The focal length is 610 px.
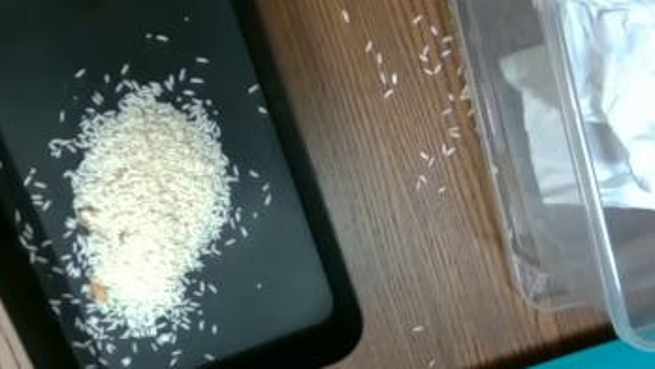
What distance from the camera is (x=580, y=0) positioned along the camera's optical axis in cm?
33.9

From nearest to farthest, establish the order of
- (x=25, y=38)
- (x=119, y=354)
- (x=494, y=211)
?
(x=25, y=38), (x=119, y=354), (x=494, y=211)

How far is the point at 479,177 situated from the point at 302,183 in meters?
0.111

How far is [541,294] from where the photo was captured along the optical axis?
41.0 cm

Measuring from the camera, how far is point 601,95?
0.346 metres

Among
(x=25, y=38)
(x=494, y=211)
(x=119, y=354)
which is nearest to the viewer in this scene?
(x=25, y=38)

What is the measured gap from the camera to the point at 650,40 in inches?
13.70

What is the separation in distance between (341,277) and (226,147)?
109 millimetres

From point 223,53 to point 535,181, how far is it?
0.199m

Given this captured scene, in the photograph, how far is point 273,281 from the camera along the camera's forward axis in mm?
380

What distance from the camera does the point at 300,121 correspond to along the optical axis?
371 millimetres

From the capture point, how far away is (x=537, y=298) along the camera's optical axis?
411 millimetres

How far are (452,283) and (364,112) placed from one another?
125 millimetres

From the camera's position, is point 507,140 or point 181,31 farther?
point 507,140

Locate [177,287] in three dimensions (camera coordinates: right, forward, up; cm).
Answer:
(-9.3, 36.9, -6.4)

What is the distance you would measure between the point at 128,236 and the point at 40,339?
0.084 meters

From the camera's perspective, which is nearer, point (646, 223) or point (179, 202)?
point (179, 202)

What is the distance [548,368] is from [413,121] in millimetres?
190

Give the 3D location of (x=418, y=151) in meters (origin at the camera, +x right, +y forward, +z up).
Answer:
(0.054, 0.386, 0.019)

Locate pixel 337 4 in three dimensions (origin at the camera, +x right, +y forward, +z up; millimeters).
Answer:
(4, 366, 103)

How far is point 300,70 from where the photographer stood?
36.7 centimetres

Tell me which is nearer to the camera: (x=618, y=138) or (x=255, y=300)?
(x=618, y=138)

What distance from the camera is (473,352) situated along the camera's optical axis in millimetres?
411
